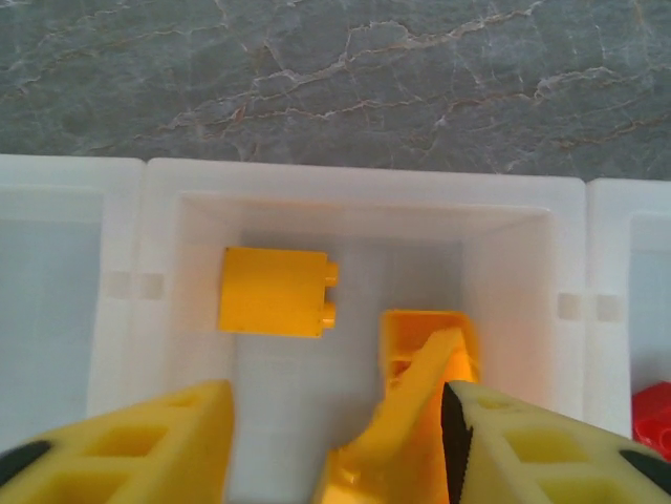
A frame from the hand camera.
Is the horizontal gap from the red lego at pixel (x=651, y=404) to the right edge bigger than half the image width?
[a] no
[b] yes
a
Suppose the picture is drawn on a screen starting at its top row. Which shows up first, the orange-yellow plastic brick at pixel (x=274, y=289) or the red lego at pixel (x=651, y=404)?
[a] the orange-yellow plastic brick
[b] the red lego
a
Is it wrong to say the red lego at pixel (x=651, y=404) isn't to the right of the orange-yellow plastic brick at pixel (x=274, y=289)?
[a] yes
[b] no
a
